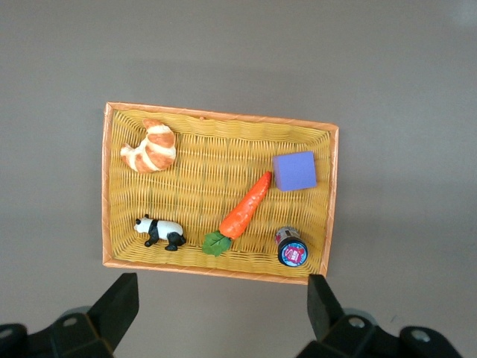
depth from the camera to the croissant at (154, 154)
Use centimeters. 49 cm.
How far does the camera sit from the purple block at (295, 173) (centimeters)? 48 cm.
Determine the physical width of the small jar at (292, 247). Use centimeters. 5 cm.
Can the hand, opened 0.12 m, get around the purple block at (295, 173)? Yes.
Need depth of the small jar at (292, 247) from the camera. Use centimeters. 48 cm.
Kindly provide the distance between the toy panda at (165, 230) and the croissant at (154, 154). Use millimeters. 139 mm.
